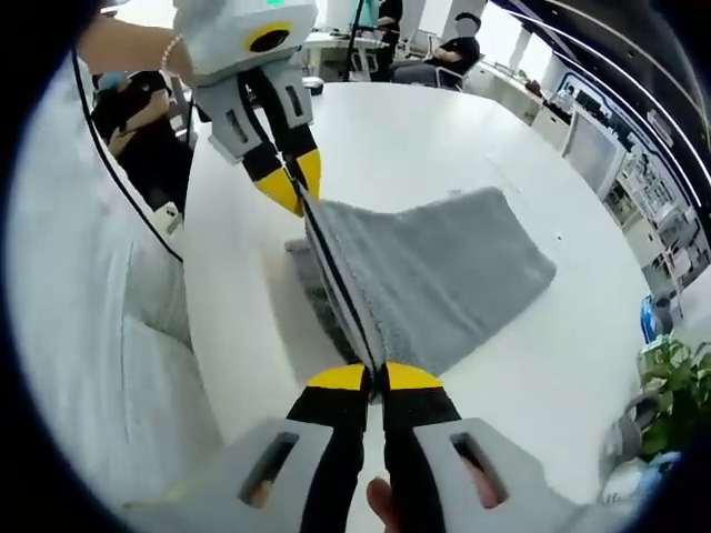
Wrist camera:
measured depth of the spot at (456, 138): 18 inches
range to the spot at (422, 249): 11 inches
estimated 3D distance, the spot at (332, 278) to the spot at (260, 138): 4 inches
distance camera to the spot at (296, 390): 7 inches
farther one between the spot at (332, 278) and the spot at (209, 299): the spot at (209, 299)
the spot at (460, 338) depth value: 9 inches
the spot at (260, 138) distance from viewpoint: 5 inches
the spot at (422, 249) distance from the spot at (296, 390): 8 inches
